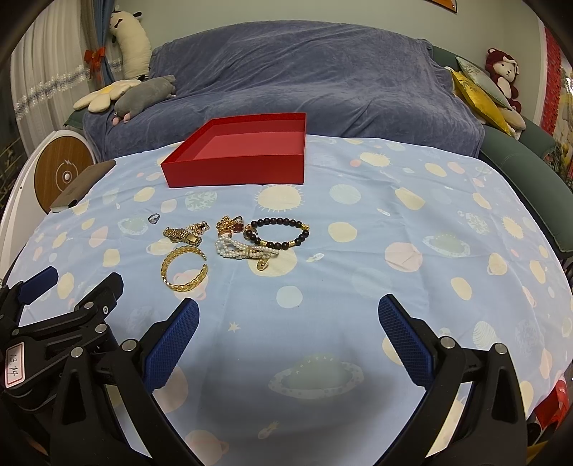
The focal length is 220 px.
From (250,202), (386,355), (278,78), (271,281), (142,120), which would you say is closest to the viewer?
(386,355)

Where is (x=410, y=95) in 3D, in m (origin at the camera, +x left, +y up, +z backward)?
(-0.649, 0.717, -0.857)

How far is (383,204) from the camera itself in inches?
11.53

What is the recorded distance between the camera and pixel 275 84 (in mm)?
988

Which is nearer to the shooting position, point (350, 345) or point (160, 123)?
point (350, 345)

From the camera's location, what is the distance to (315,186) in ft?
1.067

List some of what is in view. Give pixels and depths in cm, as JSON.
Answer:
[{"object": "blue-grey throw", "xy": [287, 82], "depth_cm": 98.4}]

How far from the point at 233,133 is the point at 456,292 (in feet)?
1.790

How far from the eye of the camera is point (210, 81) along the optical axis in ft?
3.455

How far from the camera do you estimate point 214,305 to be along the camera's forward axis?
7.67 inches

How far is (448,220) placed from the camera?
261mm

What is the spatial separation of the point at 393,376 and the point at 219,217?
27.0 cm

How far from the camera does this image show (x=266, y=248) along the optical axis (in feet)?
0.776

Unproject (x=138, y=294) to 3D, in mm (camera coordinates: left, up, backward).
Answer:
(166, -69, -200)

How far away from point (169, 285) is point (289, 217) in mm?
164

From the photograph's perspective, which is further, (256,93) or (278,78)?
(278,78)

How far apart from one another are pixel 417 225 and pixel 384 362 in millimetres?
188

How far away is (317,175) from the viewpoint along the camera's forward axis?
34.6cm
